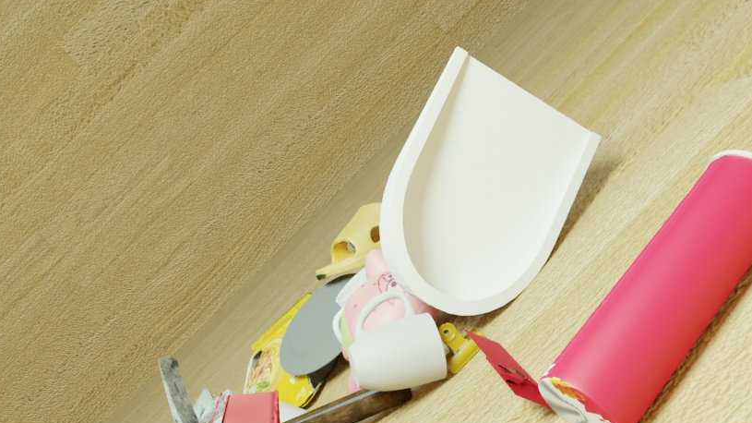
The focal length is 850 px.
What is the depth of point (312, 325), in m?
1.219
